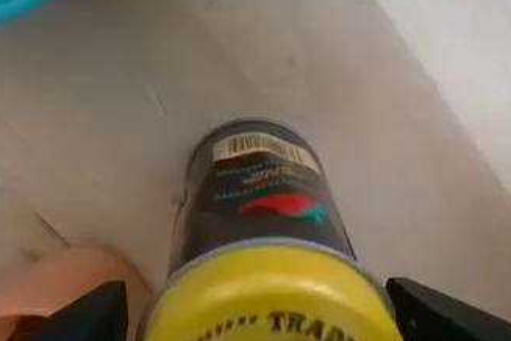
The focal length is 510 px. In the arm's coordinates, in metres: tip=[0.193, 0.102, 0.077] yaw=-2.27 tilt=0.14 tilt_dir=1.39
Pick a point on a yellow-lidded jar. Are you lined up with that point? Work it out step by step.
Yellow-lidded jar: at (263, 324)
Spot straight below the gripper: (261, 301)
Gap right in the image ≈ 0.000 m
Gap up in the image ≈ 0.012 m (as if seen from straight overhead; perspective puts the point's pixel below the landing spot)
Image right, in the arm's axes = (cos(yaw), sin(yaw)) = (cos(-2.27), sin(-2.27)) = (-0.644, -0.765)
Image up, in the arm's axes = (-sin(yaw), cos(yaw)) = (0.765, -0.644)
Move = gap right × image right + gap up × image up = 0.000 × (-0.644, -0.765) + 0.012 × (0.765, -0.644) = (0.009, -0.008) m
Goal = tip + move = (0.193, 0.102) + (0.009, -0.008) = (0.202, 0.094) m
Length of the move = √(0.009² + (-0.008)²) = 0.012 m
Lined up (within 0.02 m)? 0.012 < 0.02, so yes
